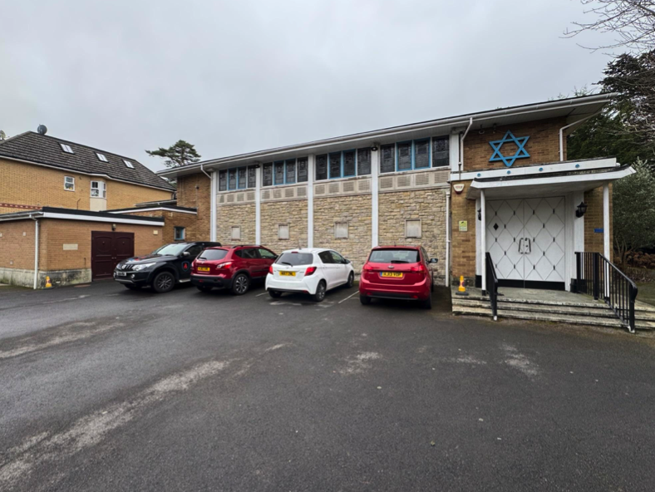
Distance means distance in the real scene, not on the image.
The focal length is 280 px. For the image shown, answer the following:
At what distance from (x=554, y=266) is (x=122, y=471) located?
32.3 ft

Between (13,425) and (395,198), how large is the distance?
36.7ft

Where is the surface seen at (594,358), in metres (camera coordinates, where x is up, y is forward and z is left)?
(-1.63, 4.10, -3.86)

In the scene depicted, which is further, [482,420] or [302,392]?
[302,392]

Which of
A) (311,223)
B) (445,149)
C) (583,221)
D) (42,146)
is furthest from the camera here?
(42,146)

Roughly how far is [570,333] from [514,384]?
9.33 feet

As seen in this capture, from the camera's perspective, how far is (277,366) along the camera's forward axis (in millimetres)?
3873

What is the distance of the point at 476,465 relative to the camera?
2.10 meters

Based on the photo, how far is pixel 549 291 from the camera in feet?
25.0

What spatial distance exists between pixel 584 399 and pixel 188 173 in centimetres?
1842

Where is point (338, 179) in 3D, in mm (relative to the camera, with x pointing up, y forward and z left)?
(2944, 12656, -500)

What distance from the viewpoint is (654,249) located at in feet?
56.1

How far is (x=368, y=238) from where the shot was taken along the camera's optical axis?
12.0 m

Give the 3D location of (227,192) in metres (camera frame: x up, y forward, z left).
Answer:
(2.90, 15.36, 5.42)

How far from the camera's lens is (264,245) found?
14031mm

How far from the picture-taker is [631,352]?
4.32 metres

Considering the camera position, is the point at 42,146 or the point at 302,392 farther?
the point at 42,146

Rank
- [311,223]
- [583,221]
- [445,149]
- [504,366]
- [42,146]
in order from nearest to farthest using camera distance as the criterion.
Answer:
[504,366]
[583,221]
[445,149]
[311,223]
[42,146]

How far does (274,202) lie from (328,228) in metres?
3.28

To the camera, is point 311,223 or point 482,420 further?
point 311,223

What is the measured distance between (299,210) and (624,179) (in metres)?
14.9

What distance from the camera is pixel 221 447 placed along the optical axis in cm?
230

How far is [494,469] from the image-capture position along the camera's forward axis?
81.4 inches
